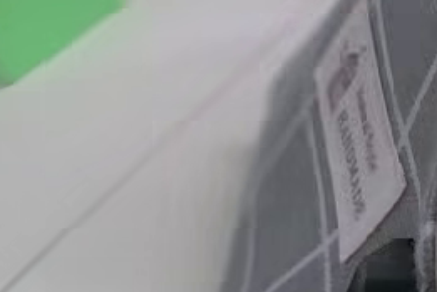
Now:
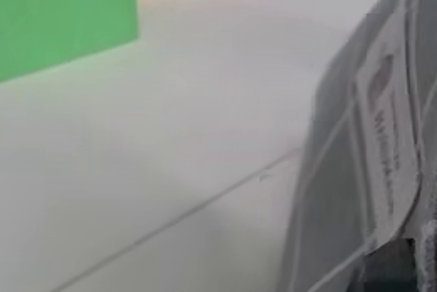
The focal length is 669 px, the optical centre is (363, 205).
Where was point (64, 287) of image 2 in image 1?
[93, 205]
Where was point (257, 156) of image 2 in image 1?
[235, 61]
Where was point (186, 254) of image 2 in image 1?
[186, 151]
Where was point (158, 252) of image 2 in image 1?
[163, 157]
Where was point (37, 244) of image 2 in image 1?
[68, 182]
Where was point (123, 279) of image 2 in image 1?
[138, 185]
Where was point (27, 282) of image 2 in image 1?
[65, 211]
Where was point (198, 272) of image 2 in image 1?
[197, 161]
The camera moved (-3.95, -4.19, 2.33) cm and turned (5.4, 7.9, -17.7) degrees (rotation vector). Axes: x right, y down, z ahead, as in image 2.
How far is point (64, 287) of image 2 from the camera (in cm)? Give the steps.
Match in image 1: (93, 205)
Lens distortion: small
With the camera's turn undone = (93, 205) rotated by (-5.4, -7.9, 17.7) degrees = (-15, 167)
Disparity in y = 167 - 287 = -120 px
Pixels from centre = 167 - 205 = -38 px
Depth = (focal length × move down - pixels from centre × move ahead) / disparity = (669 × (-4.19) - (-38) × 2.33) / (-120) = (-2803.11 - (-88.54)) / (-120) = -2714.57 / (-120) = 22.6 cm
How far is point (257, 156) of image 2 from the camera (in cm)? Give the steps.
Match in image 1: (235, 61)
Lens distortion: small
With the camera's turn undone = (235, 61) rotated by (-5.4, -7.9, 17.7) degrees = (183, 75)
Disparity in y = 75 - 156 = -81 px
Pixels from centre = 75 - 205 = -130 px
Depth = (focal length × move down - pixels from centre × move ahead) / disparity = (669 × (-4.19) - (-130) × 2.33) / (-81) = (-2803.11 - (-302.9)) / (-81) = -2500.21 / (-81) = 30.9 cm
